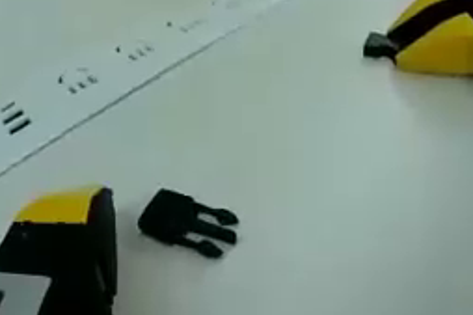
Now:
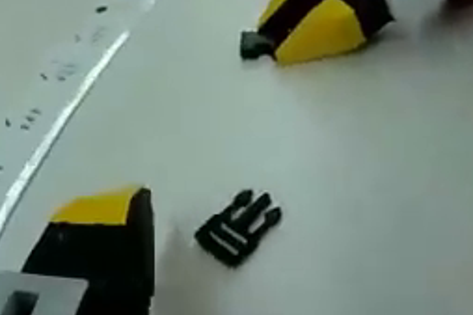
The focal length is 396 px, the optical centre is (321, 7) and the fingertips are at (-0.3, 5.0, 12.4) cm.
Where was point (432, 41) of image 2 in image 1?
out of view
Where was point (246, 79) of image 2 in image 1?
[363, 77]
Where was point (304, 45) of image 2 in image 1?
[426, 56]
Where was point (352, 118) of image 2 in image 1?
[458, 137]
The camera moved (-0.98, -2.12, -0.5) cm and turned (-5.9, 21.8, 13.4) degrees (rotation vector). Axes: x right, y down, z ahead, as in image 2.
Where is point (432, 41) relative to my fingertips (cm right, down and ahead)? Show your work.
Match in image 1: out of view, so can't triangulate
Depth by eye ≈ 24.7 cm
Right of the camera ≈ 7.2 cm
Down from the camera ≈ 2.2 cm
From the fingertips = (right, down, depth) - fingertips = (7.2, 2.2, 24.7) - (-0.3, 5.0, 12.4) = (7.5, -2.8, 12.3) cm
Between the fingers? no
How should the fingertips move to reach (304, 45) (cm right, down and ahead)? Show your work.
Match in image 1: (426, 56)
Lens distortion: small
Without the rotation = (426, 56) rotated by (5.9, -21.8, -13.4) degrees = (277, 7)
Disparity in y = 7 - 45 = -38 px
Pixels from centre = 7 - 7 = 0 px
Depth = (focal length · move down - pixels from centre · move ahead) / disparity = (396 · (-2.12) - 0 · (-0.5)) / (-38) = (-839.52 - 0) / (-38) = -839.52 / (-38) = 22.1 cm
Right of the camera = (x - centre x) · depth / focal length = (304 - 321) · 22.1 / 396 = -0.9 cm
Down from the camera = (y - centre y) · depth / focal length = (45 - 7) · 22.1 / 396 = 2.1 cm
From the fingertips = (right, down, depth) - fingertips = (-0.9, 2.1, 22.1) - (-0.3, 5.0, 12.4) = (-0.6, -2.9, 9.7) cm
Between the fingers? no
